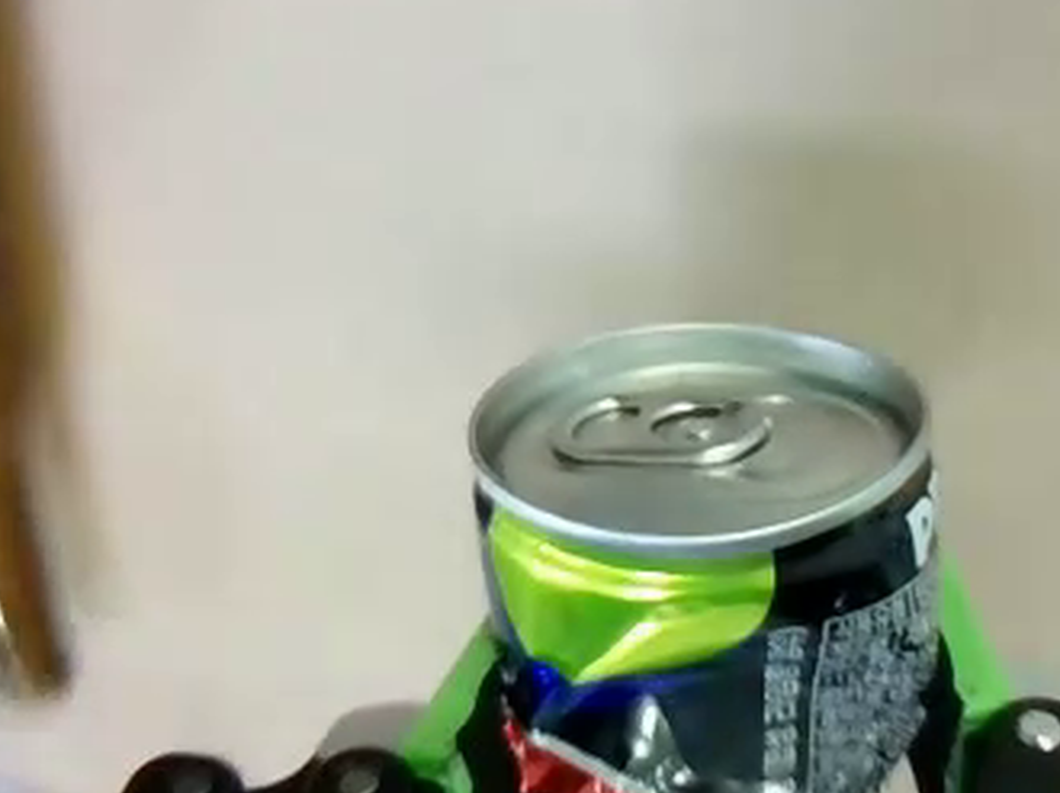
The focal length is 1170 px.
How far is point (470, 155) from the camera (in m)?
0.17
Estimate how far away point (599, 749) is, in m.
0.10
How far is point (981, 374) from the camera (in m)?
0.18
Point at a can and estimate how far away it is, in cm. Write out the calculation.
Location: (705, 499)
Edge pixels: (502, 669), (935, 645)
Span in pixels = √((935 - 502)² + (669 - 645)²) = 434 px
True span ≈ 4.3 cm
Distance from the camera = focal length × true span / span in pixels = 1170 × 4.3 / 434 = 11.6 cm
